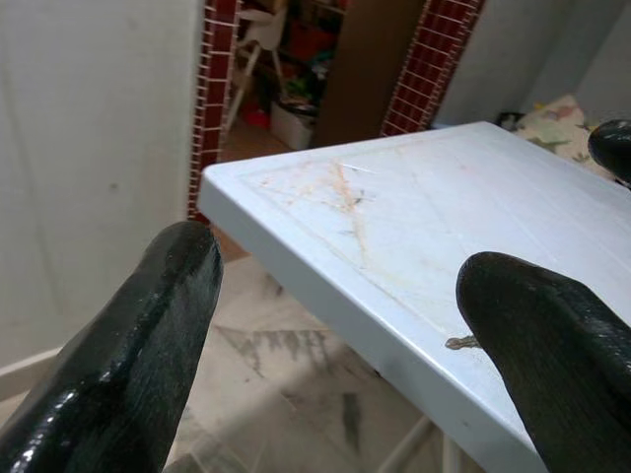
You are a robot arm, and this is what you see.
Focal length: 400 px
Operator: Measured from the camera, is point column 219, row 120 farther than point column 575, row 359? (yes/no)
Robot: Yes.
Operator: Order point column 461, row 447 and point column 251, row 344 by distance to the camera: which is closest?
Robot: Point column 461, row 447.
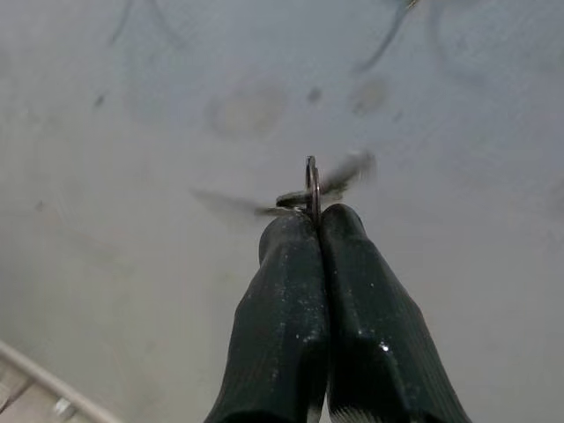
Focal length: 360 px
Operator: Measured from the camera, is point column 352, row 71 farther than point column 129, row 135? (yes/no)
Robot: No.
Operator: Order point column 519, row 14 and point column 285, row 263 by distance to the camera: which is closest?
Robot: Point column 285, row 263.
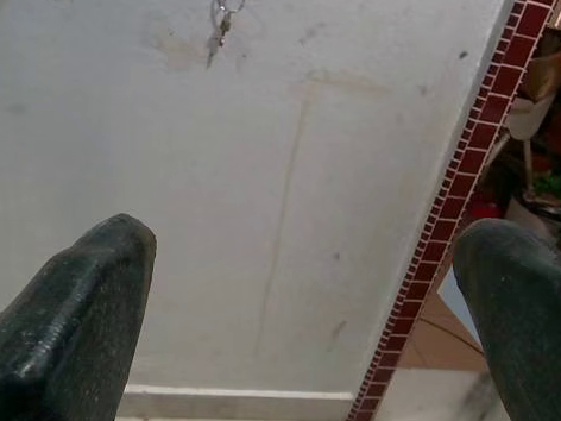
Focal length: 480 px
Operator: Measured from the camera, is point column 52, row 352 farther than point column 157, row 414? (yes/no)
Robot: No.
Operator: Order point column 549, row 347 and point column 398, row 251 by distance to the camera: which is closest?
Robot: Point column 549, row 347.
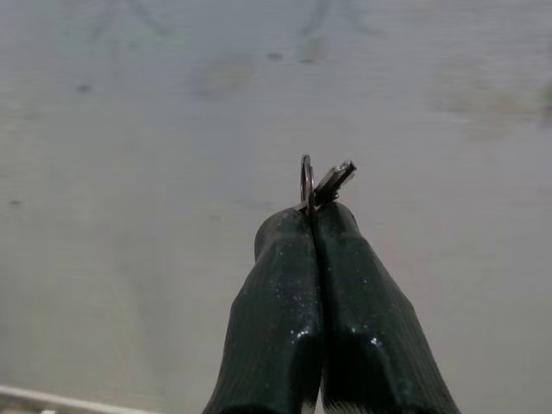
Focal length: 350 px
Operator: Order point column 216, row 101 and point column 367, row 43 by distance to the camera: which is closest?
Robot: Point column 367, row 43.
